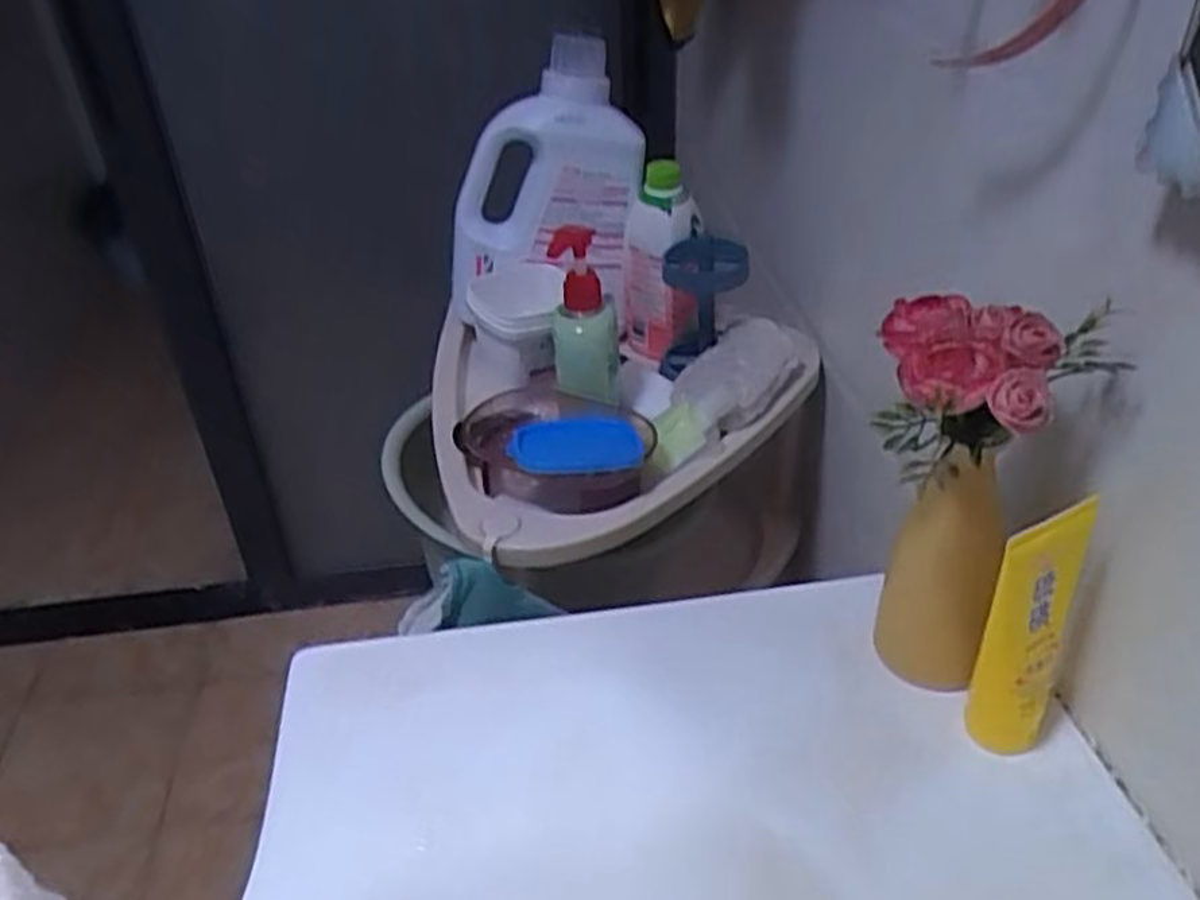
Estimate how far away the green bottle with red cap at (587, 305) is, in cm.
77.4
